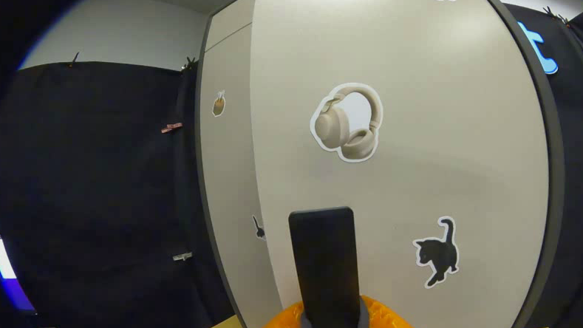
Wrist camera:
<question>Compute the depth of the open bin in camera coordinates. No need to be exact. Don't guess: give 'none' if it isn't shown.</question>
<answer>none</answer>
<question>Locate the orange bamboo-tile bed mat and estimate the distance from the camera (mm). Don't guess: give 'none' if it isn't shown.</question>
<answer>none</answer>
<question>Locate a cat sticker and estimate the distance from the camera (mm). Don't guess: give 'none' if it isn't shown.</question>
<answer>(437, 253), 120 millimeters</answer>
